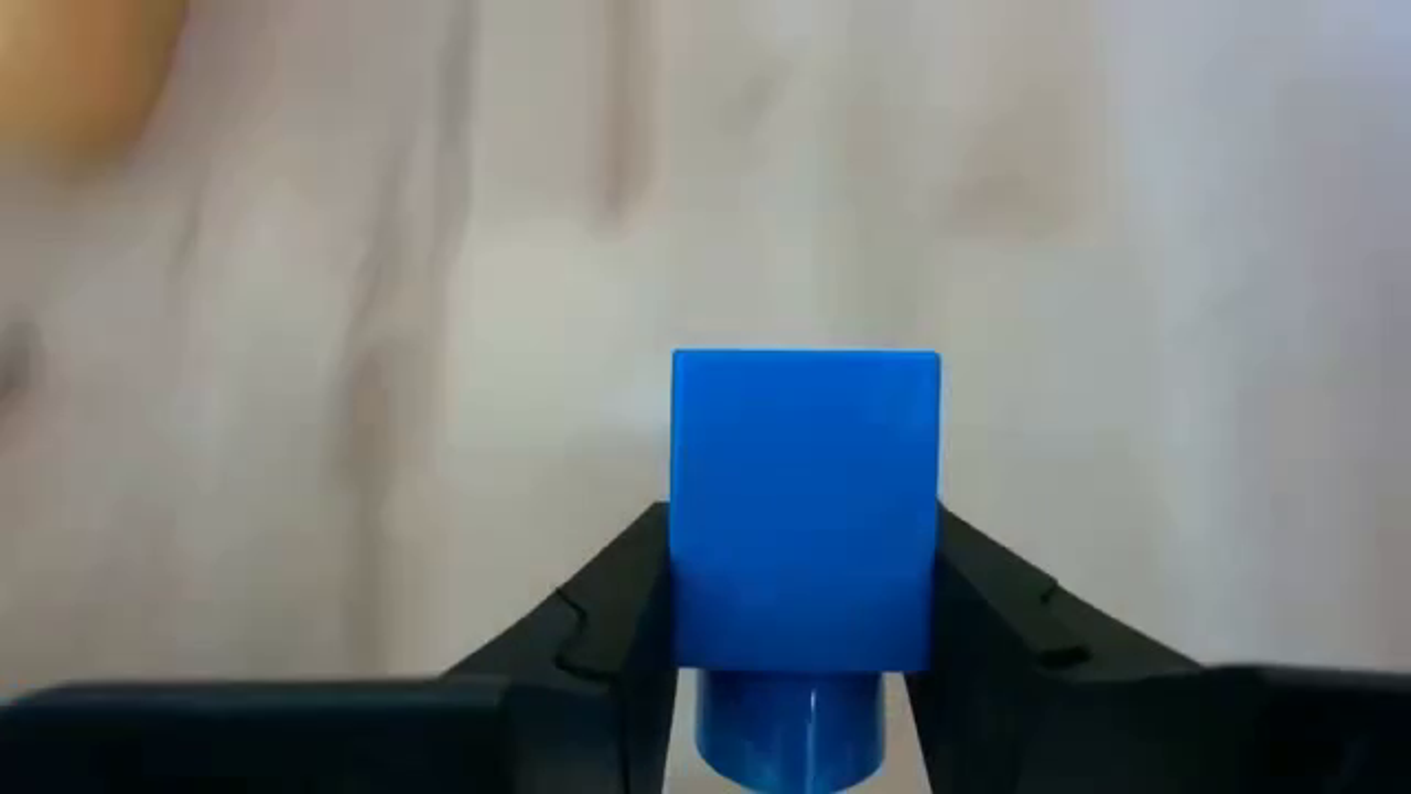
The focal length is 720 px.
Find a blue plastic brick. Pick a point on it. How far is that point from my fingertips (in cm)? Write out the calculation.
Where the fingertips would meet: pixel (778, 528), depth ~ 11.0 cm
Blue plastic brick: pixel (805, 426), depth ~ 8.2 cm
Forward = object depth - fingertip depth = 8.2 - 11.0 = -2.8 cm
Right of the fingertips ~ 0.1 cm
Down from the fingertips ~ -1.6 cm
Straight-line distance = sqrt(forward**2 + right**2 + down**2) = sqrt((-2.8)**2 + 0.1**2 + (-1.6)**2) = 3.2 cm
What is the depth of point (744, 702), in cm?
8.7
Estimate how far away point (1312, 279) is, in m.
0.22
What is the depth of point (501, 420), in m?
0.17
